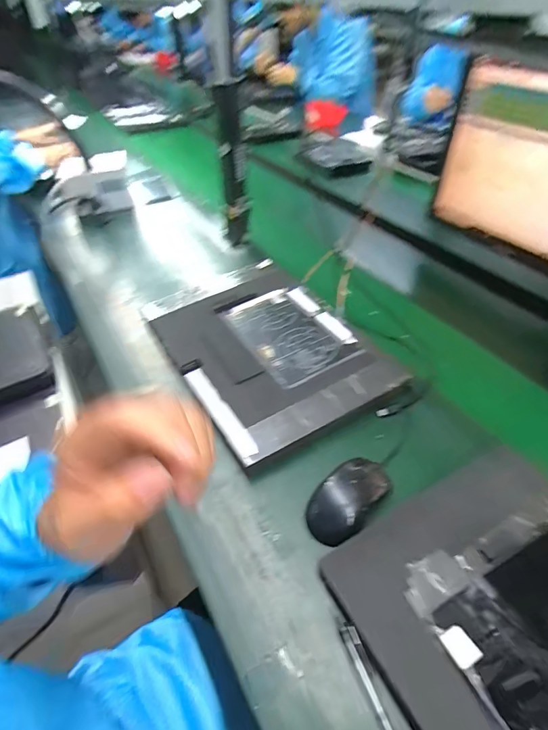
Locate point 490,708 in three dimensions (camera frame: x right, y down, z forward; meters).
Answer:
(0.163, 0.258, 0.309)

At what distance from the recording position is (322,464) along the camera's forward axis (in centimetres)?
49.7

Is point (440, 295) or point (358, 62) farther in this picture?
point (358, 62)

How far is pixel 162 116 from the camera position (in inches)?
60.73

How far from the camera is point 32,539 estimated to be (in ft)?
0.870

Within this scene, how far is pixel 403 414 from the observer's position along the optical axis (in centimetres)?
54.4

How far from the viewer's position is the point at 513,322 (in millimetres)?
971

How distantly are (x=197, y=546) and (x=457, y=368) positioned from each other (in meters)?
0.478

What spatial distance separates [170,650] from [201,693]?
0.061 metres

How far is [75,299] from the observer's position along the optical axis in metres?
0.807

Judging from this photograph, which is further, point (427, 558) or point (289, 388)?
point (289, 388)

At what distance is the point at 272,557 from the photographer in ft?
1.396

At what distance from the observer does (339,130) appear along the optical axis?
1678 millimetres

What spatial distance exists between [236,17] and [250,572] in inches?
30.98

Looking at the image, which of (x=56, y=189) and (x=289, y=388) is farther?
(x=56, y=189)

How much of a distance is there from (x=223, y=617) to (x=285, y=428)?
0.209 meters

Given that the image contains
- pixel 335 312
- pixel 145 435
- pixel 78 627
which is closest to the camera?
pixel 145 435

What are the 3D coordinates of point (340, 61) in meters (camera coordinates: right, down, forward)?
(0.281, -1.284, 1.735)

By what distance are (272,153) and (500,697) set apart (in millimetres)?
1467

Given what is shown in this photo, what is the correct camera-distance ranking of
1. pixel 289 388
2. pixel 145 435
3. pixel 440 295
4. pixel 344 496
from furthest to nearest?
pixel 440 295 → pixel 289 388 → pixel 344 496 → pixel 145 435

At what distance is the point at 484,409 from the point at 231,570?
18.63 inches

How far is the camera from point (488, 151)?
0.706 m

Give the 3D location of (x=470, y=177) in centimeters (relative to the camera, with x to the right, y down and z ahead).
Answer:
(36.1, -34.5, 75.5)
